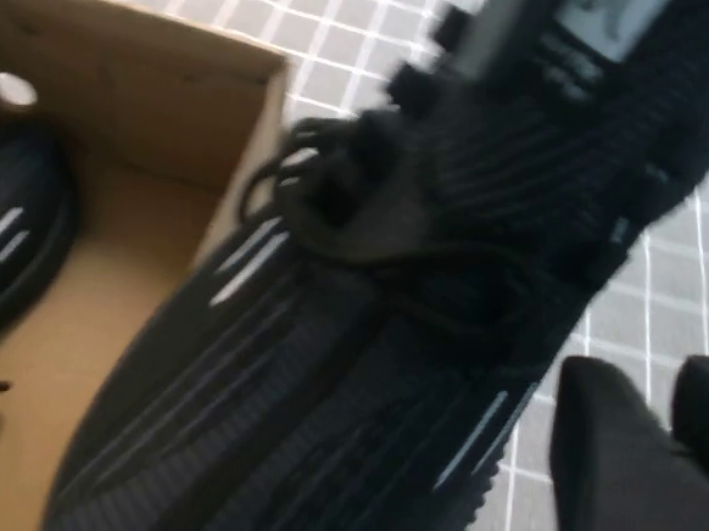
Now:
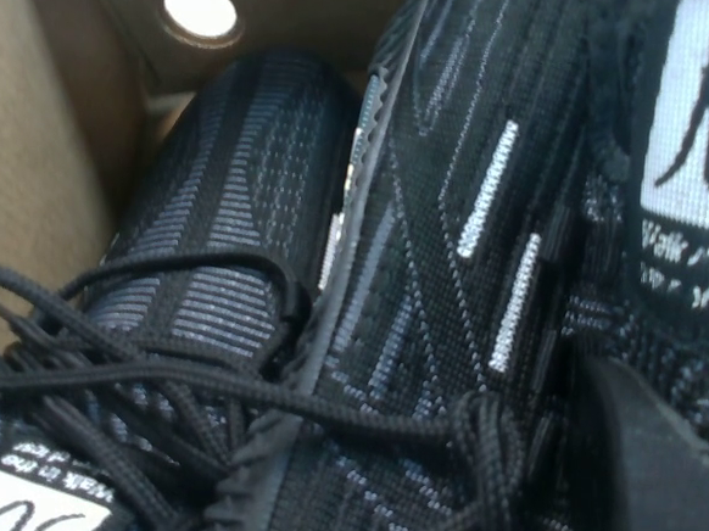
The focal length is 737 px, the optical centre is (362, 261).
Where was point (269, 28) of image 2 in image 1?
[44, 109]
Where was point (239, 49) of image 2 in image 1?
[26, 113]
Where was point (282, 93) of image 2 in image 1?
[23, 142]
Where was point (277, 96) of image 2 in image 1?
[20, 143]
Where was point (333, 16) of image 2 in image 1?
[79, 115]
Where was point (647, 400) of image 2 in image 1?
on the gripper
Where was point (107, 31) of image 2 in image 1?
out of view
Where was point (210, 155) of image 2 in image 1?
out of view
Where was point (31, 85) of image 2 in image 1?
out of view
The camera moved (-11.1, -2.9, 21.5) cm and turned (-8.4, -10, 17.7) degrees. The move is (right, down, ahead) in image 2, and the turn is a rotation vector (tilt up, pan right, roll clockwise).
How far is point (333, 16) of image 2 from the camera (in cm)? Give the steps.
In image 1: (79, 115)
Lens distortion: small
Without the rotation = (79, 115) rotated by (8.4, 10, -17.7) degrees = (165, 85)
Parallax in x = 165 − 333 = -168 px
Pixels from centre = 165 − 362 = -197 px
Depth = (focal length × move right − pixels from centre × move ahead) / parallax = (737 × (-11.1) − (-197) × 21.5) / (-168) = (-8180.7 − (-4235.5)) / (-168) = -3945.2 / (-168) = 23.5 cm
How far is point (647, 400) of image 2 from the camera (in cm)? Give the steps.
In image 1: it moves with the camera, so can't triangulate
Depth ≈ 8.5 cm
